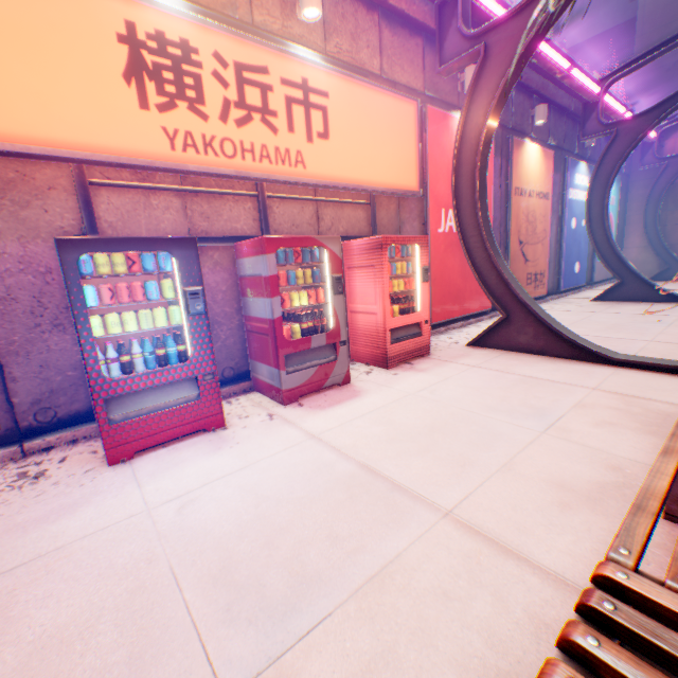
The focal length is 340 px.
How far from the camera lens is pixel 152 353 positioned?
3385 millimetres

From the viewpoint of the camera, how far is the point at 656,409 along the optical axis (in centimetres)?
342

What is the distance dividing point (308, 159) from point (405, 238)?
6.04 feet

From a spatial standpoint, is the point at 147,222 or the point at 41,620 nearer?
the point at 41,620

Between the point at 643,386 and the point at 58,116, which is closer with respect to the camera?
the point at 58,116

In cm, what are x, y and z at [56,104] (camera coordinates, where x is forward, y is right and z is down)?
(319, -266, -221)

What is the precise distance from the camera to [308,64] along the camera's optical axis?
15.6 feet

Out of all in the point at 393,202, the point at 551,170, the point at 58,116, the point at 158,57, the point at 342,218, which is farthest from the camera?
the point at 551,170

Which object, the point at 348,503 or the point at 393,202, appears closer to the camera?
the point at 348,503

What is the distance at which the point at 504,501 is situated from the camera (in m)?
2.30

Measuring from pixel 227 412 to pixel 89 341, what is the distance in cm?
171

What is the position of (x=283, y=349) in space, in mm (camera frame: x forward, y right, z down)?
(4129, -677, 123)

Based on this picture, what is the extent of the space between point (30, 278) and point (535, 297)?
11.9m

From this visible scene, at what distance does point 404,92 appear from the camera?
633cm

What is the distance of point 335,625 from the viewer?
159 cm

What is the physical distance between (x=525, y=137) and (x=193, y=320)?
10.5 metres

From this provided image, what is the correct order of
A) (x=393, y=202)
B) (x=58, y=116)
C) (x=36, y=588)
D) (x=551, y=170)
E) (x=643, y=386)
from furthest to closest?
(x=551, y=170)
(x=393, y=202)
(x=643, y=386)
(x=58, y=116)
(x=36, y=588)

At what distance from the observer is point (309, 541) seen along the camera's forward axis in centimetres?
209

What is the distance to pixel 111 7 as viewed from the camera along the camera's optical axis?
132 inches

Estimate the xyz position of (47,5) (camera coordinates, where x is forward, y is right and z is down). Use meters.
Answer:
(3.07, -2.65, -3.02)

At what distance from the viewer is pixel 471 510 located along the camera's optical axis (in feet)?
7.38

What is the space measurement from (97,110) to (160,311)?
2.11 metres

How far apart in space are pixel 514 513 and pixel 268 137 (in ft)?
16.2
